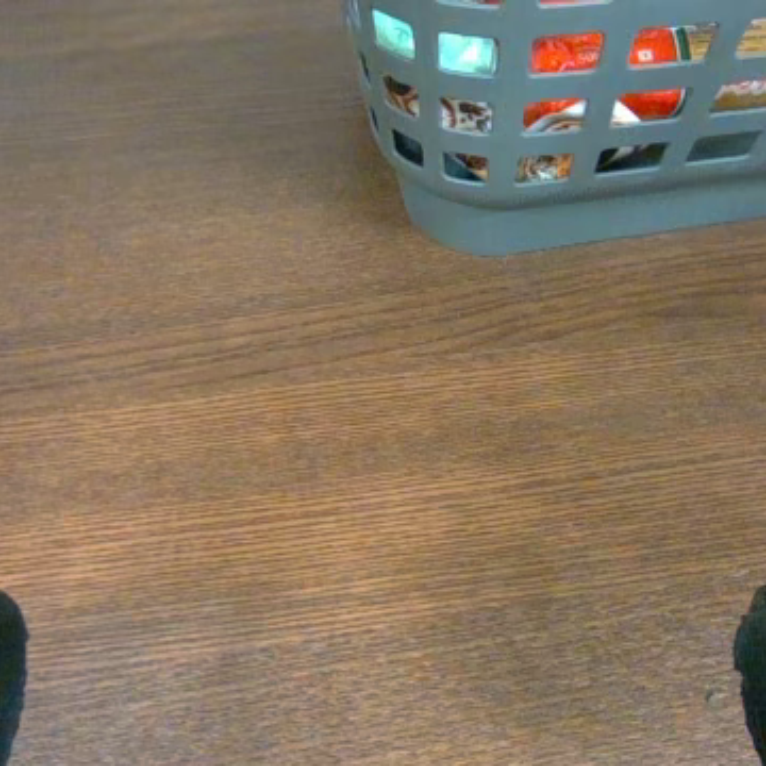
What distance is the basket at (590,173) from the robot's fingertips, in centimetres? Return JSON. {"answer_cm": 21.1}
